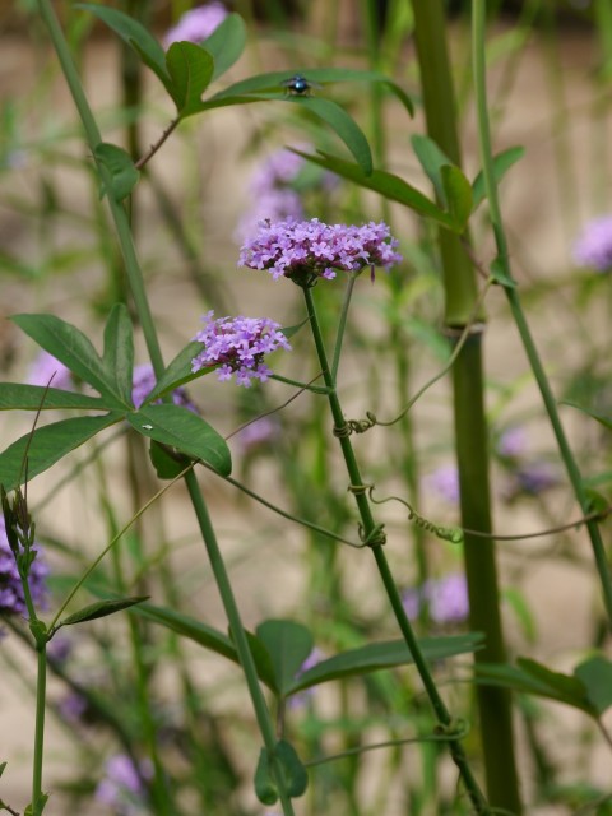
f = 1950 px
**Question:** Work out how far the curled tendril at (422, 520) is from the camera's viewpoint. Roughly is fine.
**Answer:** 54 cm

